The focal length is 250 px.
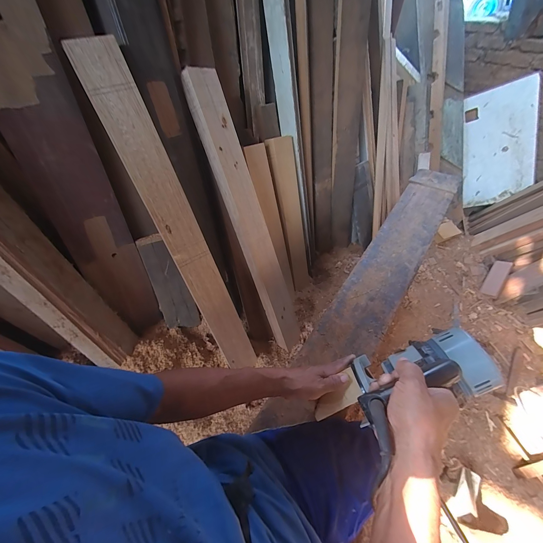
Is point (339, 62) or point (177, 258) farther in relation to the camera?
point (339, 62)

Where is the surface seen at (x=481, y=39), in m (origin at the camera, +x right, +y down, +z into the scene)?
(1.127, -1.244, 1.362)

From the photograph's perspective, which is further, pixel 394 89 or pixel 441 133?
pixel 441 133

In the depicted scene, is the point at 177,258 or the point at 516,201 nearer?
the point at 177,258

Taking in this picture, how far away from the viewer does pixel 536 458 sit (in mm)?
968

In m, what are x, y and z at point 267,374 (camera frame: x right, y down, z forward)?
(-0.007, 0.184, 0.454)

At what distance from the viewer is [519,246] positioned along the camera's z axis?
1.417m

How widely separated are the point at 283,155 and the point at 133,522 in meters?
1.135

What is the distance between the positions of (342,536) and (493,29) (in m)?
2.211

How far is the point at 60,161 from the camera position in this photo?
58.0 centimetres

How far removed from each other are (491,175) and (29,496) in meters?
2.260

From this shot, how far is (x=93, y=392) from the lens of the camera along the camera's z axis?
282mm

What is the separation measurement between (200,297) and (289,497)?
0.551 metres

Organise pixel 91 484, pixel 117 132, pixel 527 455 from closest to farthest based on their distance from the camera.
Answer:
pixel 91 484 < pixel 117 132 < pixel 527 455

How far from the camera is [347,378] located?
18.19 inches

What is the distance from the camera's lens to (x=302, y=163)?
1.184 m

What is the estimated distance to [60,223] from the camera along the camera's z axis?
2.066 ft

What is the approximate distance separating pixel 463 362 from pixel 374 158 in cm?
128.8

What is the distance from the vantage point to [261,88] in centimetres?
100.3

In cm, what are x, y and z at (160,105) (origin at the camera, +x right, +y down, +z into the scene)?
(-27.9, -41.9, 64.1)

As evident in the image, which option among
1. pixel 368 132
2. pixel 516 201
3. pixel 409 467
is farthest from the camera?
pixel 516 201

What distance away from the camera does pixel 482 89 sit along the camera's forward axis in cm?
148.1

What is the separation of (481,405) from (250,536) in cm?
128.1
